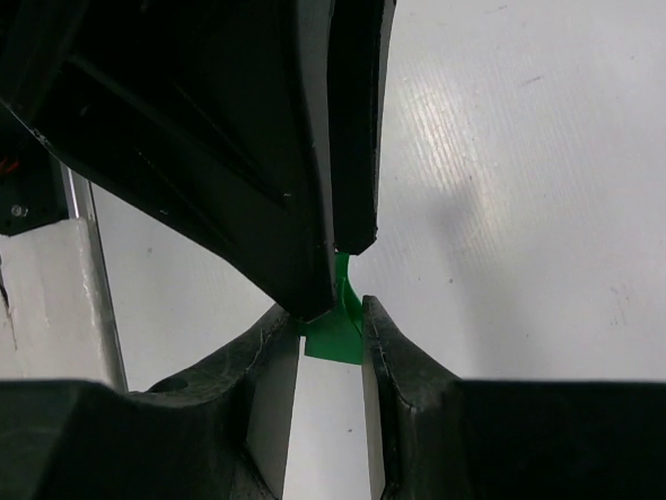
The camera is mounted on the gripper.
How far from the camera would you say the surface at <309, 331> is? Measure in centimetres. Somewhere near 13.8 centimetres.
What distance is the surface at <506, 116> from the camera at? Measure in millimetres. I'd say 325 millimetres.
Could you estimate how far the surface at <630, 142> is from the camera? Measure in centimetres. 30.3 centimetres from the camera.
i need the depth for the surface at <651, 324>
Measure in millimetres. 289 millimetres from the camera.
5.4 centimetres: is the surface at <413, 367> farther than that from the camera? yep
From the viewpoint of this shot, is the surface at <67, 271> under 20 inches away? yep
